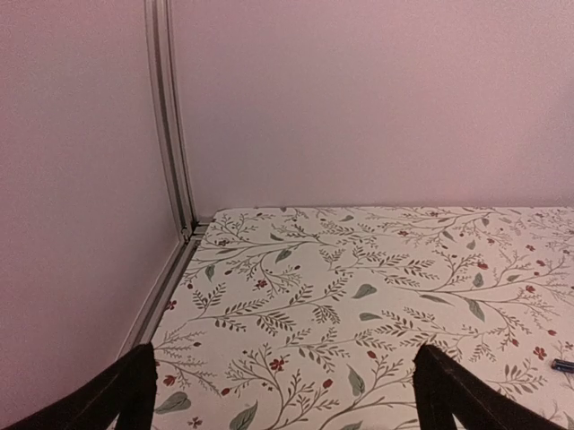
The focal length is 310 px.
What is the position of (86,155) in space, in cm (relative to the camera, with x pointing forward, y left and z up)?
(26.5, 20.2, 5.7)

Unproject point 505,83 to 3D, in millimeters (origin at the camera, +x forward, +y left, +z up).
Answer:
(393, -373, 215)

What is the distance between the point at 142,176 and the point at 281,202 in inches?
9.06

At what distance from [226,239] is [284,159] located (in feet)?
0.510

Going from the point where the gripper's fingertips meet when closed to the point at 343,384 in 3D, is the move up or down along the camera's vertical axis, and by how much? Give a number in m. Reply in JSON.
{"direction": "down", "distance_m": 0.092}

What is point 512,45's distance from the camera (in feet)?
1.186

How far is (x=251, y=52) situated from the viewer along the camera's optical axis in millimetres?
404

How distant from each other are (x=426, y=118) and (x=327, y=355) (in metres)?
0.380

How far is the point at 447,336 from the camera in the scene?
25.4 cm

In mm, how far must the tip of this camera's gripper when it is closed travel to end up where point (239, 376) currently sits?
172

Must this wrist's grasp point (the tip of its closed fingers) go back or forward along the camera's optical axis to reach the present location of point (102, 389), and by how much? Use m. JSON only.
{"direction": "back", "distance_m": 0.032}

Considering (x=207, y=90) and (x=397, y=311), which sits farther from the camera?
(x=207, y=90)

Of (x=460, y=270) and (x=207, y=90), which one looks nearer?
(x=460, y=270)

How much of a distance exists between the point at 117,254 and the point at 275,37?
1.184 feet

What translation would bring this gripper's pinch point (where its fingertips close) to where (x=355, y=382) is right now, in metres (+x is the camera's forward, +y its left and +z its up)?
(0.130, -0.059, -0.091)

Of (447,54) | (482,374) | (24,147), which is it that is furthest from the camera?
(447,54)

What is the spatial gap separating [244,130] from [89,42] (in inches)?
10.40

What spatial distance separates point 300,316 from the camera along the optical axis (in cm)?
29.7

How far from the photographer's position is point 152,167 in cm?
41.9

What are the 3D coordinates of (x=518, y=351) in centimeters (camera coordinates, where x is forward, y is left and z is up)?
(21.7, -23.0, -13.8)

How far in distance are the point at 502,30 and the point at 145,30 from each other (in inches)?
22.06

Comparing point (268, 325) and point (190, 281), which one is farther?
point (190, 281)

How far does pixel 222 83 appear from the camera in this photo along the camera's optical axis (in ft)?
1.401

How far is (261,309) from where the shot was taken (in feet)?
1.013

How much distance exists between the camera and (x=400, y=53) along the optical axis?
0.393m

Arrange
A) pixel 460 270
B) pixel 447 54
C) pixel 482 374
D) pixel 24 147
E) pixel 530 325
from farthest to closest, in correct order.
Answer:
pixel 447 54
pixel 460 270
pixel 530 325
pixel 482 374
pixel 24 147

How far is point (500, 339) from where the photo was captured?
236 mm
